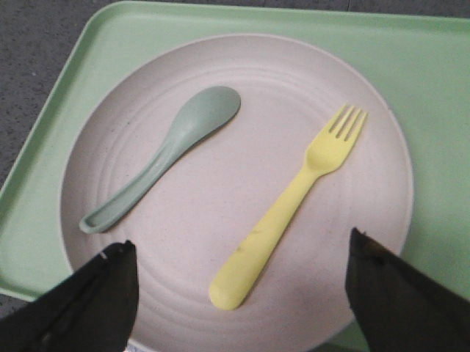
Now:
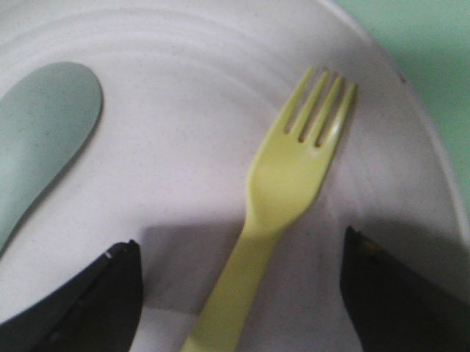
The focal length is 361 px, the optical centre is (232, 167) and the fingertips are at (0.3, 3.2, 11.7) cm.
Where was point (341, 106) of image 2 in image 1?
[359, 123]
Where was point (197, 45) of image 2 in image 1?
[292, 88]
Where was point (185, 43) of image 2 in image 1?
[286, 87]
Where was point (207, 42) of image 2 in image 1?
[297, 88]
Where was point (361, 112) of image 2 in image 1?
[369, 126]
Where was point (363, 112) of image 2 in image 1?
[370, 127]
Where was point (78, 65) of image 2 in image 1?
[231, 89]
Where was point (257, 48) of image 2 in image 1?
[322, 93]
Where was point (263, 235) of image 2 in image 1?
[310, 175]
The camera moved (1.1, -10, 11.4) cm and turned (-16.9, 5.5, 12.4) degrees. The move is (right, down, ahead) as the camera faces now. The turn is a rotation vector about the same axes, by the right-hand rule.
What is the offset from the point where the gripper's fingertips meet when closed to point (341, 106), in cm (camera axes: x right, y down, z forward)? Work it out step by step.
Same point in image 1: (359, 123)
Lens distortion: small
With the camera's turn undone = (359, 123) rotated by (16.9, -5.5, -12.4) degrees = (306, -14)
Parallax in y = -14 − 106 = -120 px
Pixels from centre = -14 − 167 = -181 px
Depth = (focal length × move down − pixels from centre × move ahead) / parallax = (361 × (-10) − (-181) × 11.4) / (-120) = (-3610 − (-2063.4)) / (-120) = -1546.6 / (-120) = 12.9 cm
Right of the camera = (x − centre x) × depth / focal length = (341 − 232) × 12.9 / 361 = 3.9 cm
Down from the camera = (y − centre y) × depth / focal length = (106 − 167) × 12.9 / 361 = -2.2 cm
Offset = (right, down, depth) − fingertips = (3.9, -2.2, 12.9) − (0.3, 3.2, 11.7) = (3.6, -5.4, 1.2) cm
If I closed now, would that point be between the fingertips? no
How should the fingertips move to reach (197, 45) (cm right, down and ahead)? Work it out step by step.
Same point in image 1: (292, 88)
Lens distortion: small
With the camera's turn undone = (292, 88) rotated by (16.9, -5.5, -12.4) degrees = (229, -42)
Parallax in y = -42 − 45 = -87 px
Pixels from centre = -42 − 167 = -209 px
Depth = (focal length × move down − pixels from centre × move ahead) / parallax = (361 × (-10) − (-209) × 11.4) / (-87) = (-3610 − (-2382.6)) / (-87) = -1227.4 / (-87) = 14.1 cm
Right of the camera = (x − centre x) × depth / focal length = (197 − 232) × 14.1 / 361 = -1.4 cm
Down from the camera = (y − centre y) × depth / focal length = (45 − 167) × 14.1 / 361 = -4.8 cm
Offset = (right, down, depth) − fingertips = (-1.4, -4.8, 14.1) − (0.3, 3.2, 11.7) = (-1.7, -8.0, 2.4) cm
If I closed now, would that point be between the fingertips? no
